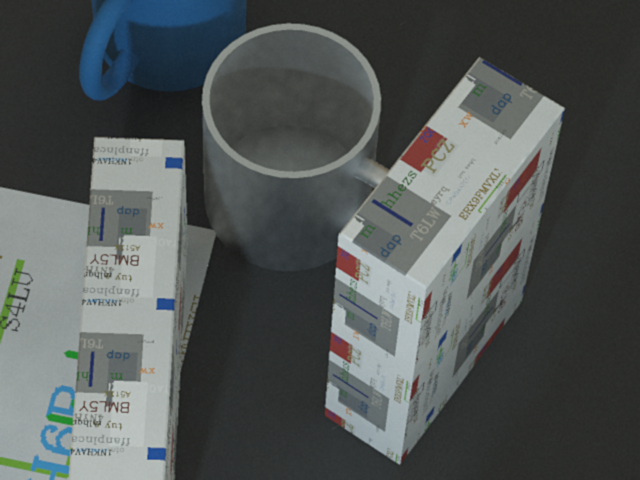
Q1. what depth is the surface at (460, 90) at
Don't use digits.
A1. one hundred two centimetres

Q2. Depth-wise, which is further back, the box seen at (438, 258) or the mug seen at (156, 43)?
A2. the mug

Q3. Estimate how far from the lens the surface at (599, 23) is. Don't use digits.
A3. one hundred twenty-four centimetres

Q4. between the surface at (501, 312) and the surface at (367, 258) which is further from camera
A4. the surface at (501, 312)

